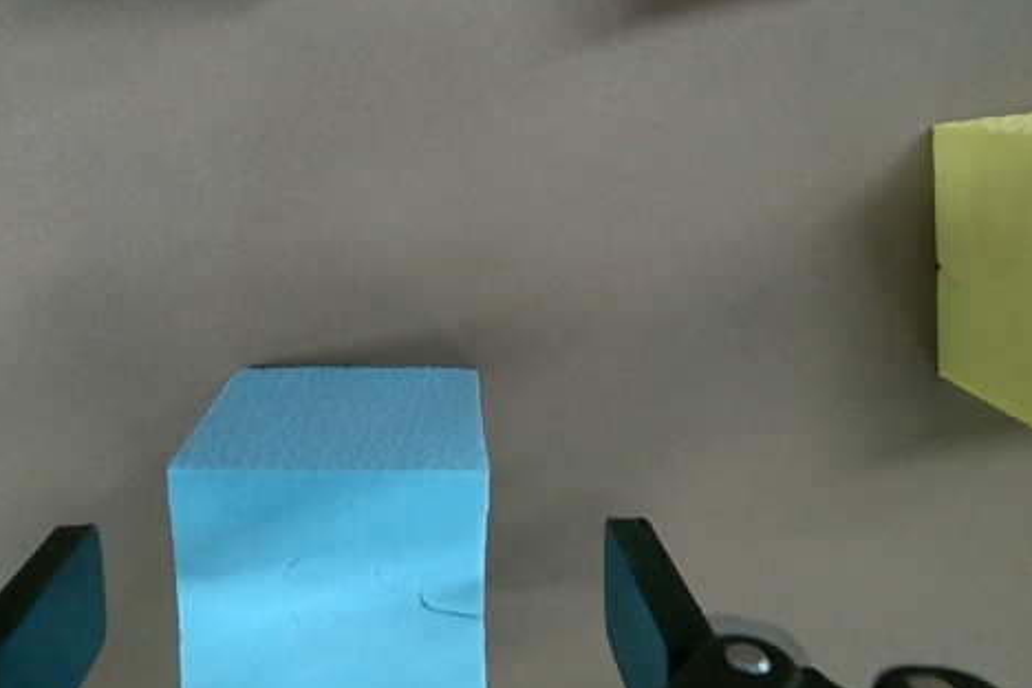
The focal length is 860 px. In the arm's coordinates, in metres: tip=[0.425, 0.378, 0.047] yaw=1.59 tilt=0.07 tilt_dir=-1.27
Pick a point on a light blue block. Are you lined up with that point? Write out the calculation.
Light blue block: at (331, 563)
Going straight down, the gripper lands at: (355, 536)
Offset right in the image ≈ -0.002 m
Offset up in the image ≈ 0.000 m
Image right, in the arm's axes = (cos(yaw), sin(yaw)) = (cos(1.59), sin(1.59)) = (-0.019, 1.000)
Image up, in the arm's axes = (-sin(yaw), cos(yaw)) = (-1.000, -0.019)
Move = offset right × image right + offset up × image up = -0.002 × (-0.019, 1.000) + 0.000 × (-1.000, -0.019) = (0.000, -0.002) m
Target = tip + move = (0.425, 0.378) + (0.000, -0.002) = (0.425, 0.376) m
Distance to move = √(0.000² + (-0.002)²) = 0.002 m
Lined up (within 0.02 m)? 0.002 < 0.02, so yes
